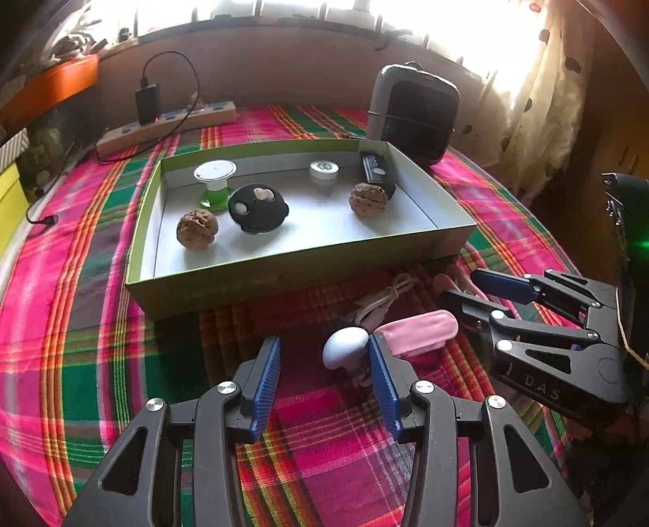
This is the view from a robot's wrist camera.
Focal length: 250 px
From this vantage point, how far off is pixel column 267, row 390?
8.4cm

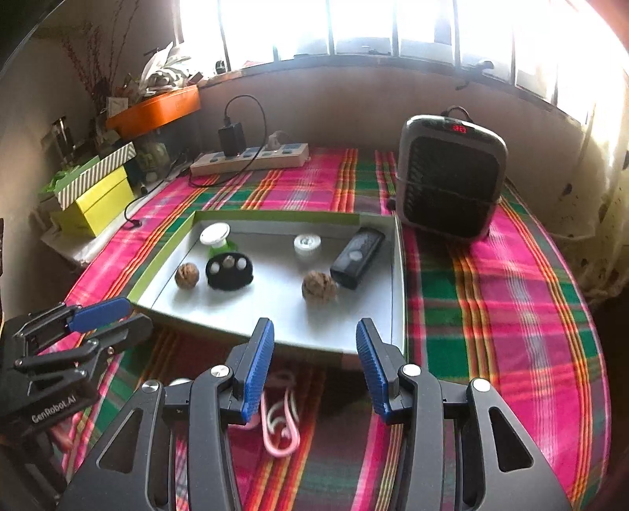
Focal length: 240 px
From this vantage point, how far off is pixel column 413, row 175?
22.0cm

